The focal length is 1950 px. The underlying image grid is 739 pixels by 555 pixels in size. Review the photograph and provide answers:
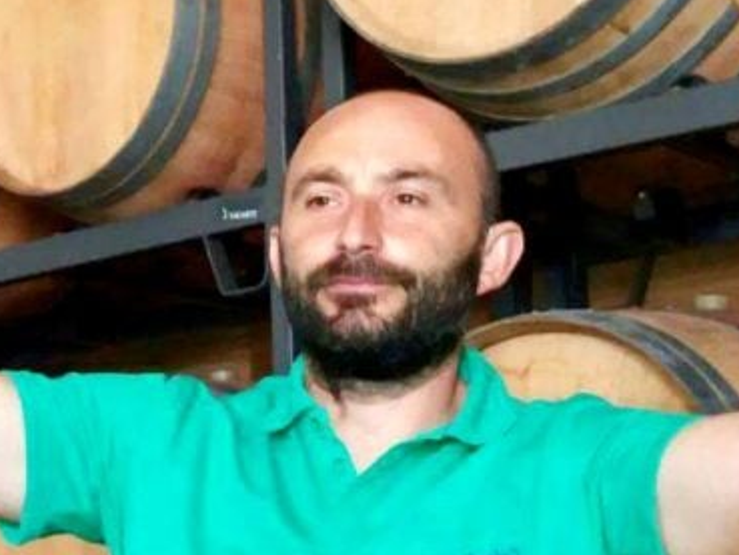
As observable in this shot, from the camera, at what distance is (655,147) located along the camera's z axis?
3.04 meters

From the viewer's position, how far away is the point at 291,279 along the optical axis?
177 centimetres

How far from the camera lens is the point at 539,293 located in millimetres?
3559

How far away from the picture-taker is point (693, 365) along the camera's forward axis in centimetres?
245

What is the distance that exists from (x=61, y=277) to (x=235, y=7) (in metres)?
0.82

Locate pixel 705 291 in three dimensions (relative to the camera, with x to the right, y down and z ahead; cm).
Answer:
(59, 3, 351)

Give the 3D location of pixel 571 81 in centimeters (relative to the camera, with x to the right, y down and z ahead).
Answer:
(27, -26, 268)

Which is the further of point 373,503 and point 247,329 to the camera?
point 247,329

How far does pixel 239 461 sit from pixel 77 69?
157 centimetres

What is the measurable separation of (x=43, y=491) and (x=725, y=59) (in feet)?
4.15

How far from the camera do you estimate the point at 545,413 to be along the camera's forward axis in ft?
5.82

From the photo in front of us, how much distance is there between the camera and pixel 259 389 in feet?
6.17

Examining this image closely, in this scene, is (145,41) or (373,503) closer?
(373,503)

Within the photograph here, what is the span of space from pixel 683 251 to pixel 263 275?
0.75 meters

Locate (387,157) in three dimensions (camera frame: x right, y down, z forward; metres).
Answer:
(0.02, -0.11, 1.78)

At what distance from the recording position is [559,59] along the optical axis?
8.70ft

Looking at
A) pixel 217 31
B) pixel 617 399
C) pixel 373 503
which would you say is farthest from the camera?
pixel 217 31

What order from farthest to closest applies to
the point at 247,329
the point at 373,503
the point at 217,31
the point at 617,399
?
the point at 247,329 > the point at 217,31 > the point at 617,399 > the point at 373,503

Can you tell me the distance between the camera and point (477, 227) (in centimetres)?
183

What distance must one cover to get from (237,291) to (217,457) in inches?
55.4

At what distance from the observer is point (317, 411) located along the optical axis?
180 centimetres

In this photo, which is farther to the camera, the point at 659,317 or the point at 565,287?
the point at 565,287

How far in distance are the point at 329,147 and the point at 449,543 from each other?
40cm
